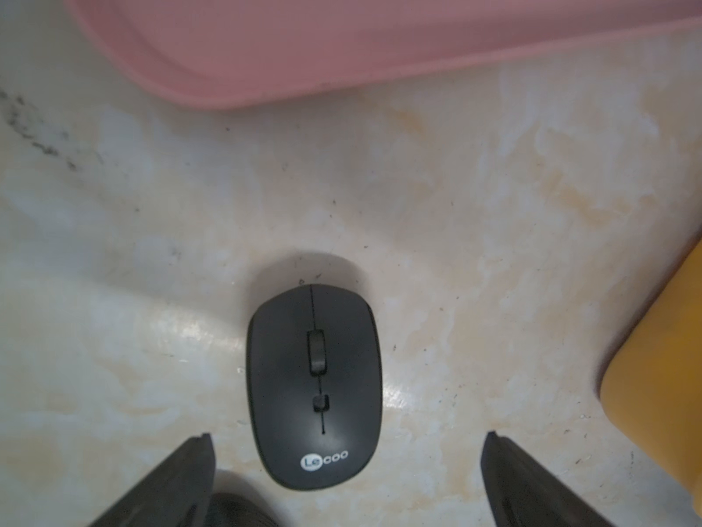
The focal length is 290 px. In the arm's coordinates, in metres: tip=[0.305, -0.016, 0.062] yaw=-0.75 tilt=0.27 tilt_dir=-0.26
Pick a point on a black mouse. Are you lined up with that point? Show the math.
Black mouse: at (313, 341)
Where the gripper would land: (322, 385)
Error right in the picture ≈ -0.003 m
Error up in the picture ≈ 0.018 m
Picture right, in the arm's axes = (cos(yaw), sin(yaw)) = (cos(-0.75), sin(-0.75)) = (0.732, -0.682)
Picture up, in the arm's axes = (-sin(yaw), cos(yaw)) = (0.682, 0.732)
Move = error right × picture right + error up × picture up = -0.003 × (0.732, -0.682) + 0.018 × (0.682, 0.732) = (0.010, 0.015) m
Goal = tip + move = (0.305, -0.016) + (0.010, 0.015) = (0.315, -0.001) m
Length of the move = √(0.010² + 0.015²) = 0.018 m
Lined up (within 0.02 m)? 0.018 < 0.02, so yes
